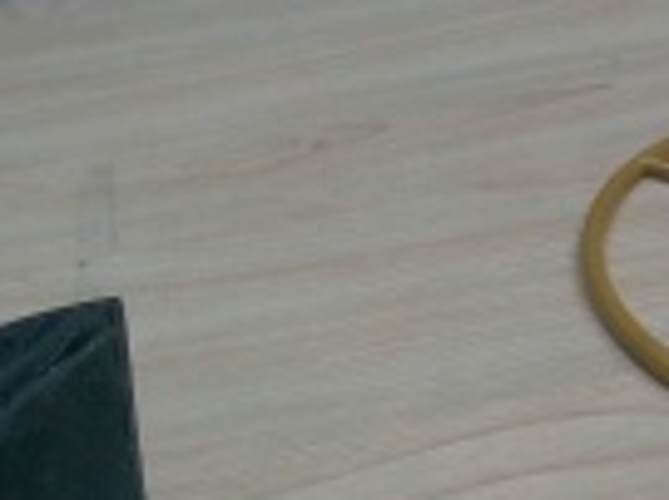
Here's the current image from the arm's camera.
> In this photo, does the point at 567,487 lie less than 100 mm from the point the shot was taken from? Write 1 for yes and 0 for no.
0
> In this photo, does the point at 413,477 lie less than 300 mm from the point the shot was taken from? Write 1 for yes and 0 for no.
1
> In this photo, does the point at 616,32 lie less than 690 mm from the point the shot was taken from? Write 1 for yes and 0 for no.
1
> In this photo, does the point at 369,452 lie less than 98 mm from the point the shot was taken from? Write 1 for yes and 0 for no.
0
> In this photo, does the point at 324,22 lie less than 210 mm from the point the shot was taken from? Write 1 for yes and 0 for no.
0
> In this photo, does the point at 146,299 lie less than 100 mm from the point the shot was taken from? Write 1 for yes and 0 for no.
0
